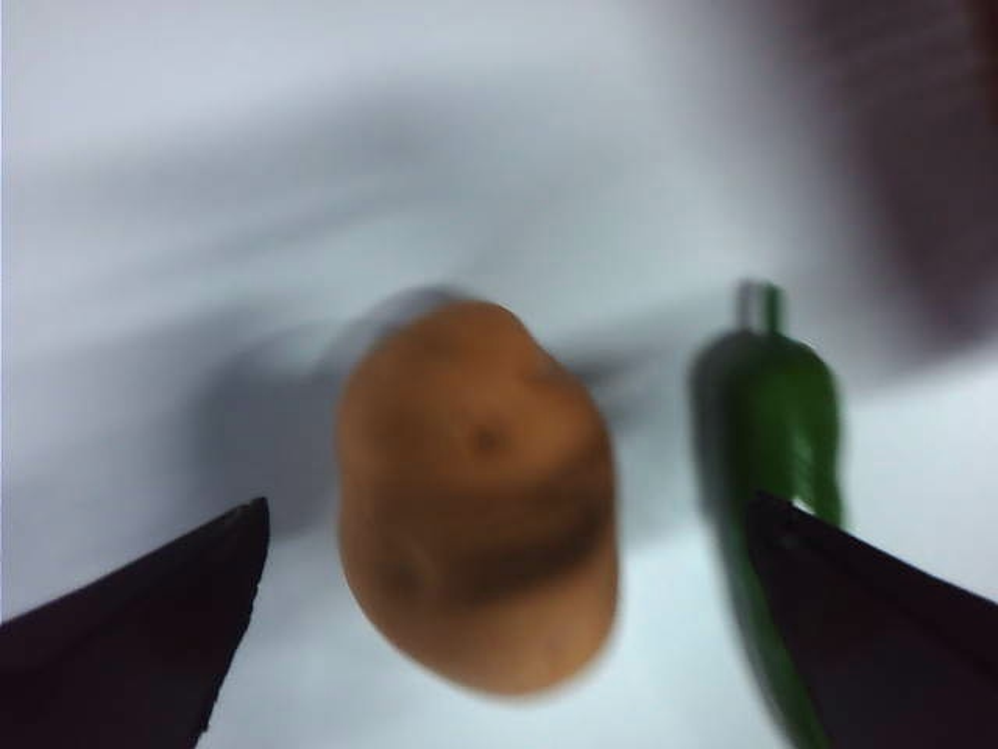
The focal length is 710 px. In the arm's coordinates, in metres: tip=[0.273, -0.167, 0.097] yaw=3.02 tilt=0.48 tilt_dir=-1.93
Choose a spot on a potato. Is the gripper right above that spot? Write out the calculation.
Potato: at (476, 493)
Going straight down, the gripper lands at: (499, 510)
Offset right in the picture: about -0.004 m
Offset up in the picture: about 0.003 m
Picture right, in the arm's axes = (cos(yaw), sin(yaw)) = (cos(3.02), sin(3.02)) = (-0.993, 0.121)
Picture up, in the arm's axes = (-sin(yaw), cos(yaw)) = (-0.121, -0.993)
Move = offset right * picture right + offset up * picture up = -0.004 * (-0.993, 0.121) + 0.003 * (-0.121, -0.993) = (0.004, -0.003) m
Target = tip + move = (0.273, -0.167) + (0.004, -0.003) = (0.277, -0.170) m
Distance to move = sqrt(0.004^2 + (-0.003)^2) = 0.005 m
Lined up (within 0.02 m)? 0.005 < 0.02, so yes
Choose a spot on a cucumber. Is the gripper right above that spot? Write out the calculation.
Cucumber: at (786, 451)
Going straight down, the gripper lands at: (499, 510)
Offset right in the picture: about 0.081 m
Offset up in the picture: about 0.012 m
Picture right, in the arm's axes = (cos(yaw), sin(yaw)) = (cos(3.02), sin(3.02)) = (-0.993, 0.121)
Picture up, in the arm's axes = (-sin(yaw), cos(yaw)) = (-0.121, -0.993)
Move = offset right * picture right + offset up * picture up = 0.081 * (-0.993, 0.121) + 0.012 * (-0.121, -0.993) = (-0.082, -0.002) m
Target = tip + move = (0.273, -0.167) + (-0.082, -0.002) = (0.191, -0.169) m
Distance to move = sqrt((-0.082)^2 + (-0.002)^2) = 0.082 m
Lined up (within 0.02 m)? 0.082 >= 0.02, so no
